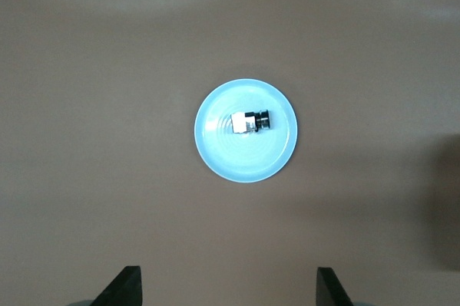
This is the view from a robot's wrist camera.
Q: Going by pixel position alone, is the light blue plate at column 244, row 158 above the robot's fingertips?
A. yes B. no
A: A
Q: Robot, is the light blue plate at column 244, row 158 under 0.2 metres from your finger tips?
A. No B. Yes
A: A
